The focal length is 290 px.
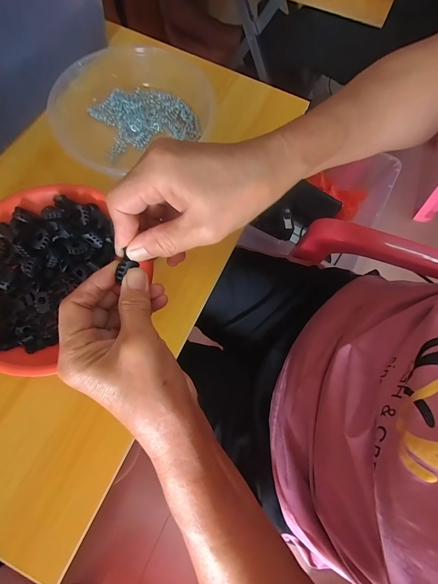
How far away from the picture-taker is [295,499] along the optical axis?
296mm

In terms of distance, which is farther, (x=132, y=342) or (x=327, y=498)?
(x=327, y=498)

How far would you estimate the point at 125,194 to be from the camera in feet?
0.60

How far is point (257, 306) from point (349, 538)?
0.879ft

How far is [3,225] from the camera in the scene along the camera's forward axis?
302 mm

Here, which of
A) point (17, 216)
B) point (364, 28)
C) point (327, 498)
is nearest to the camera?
point (327, 498)

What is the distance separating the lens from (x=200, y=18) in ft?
2.88

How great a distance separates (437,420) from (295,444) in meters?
0.17

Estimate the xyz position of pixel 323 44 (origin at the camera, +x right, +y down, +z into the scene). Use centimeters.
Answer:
(23.7, -56.2, 64.7)

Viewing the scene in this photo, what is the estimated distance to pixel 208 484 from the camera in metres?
0.19

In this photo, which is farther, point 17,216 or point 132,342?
point 17,216

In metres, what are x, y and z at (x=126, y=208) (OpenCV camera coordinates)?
(-0.062, -0.056, 0.190)

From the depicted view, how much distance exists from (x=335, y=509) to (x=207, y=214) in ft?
0.92

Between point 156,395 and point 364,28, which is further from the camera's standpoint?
point 364,28

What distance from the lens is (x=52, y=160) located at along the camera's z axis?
0.35 meters

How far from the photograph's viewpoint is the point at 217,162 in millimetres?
177

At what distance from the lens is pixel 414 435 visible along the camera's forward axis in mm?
161

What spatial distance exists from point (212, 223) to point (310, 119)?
0.10 metres

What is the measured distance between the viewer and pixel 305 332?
1.215 feet

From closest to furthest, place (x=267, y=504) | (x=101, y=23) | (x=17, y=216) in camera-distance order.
(x=17, y=216) → (x=267, y=504) → (x=101, y=23)

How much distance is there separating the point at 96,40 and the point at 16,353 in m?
0.45

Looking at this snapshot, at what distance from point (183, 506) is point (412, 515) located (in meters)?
0.13

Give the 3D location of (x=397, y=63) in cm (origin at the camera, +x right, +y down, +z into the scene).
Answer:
(14.2, -18.2, 22.7)
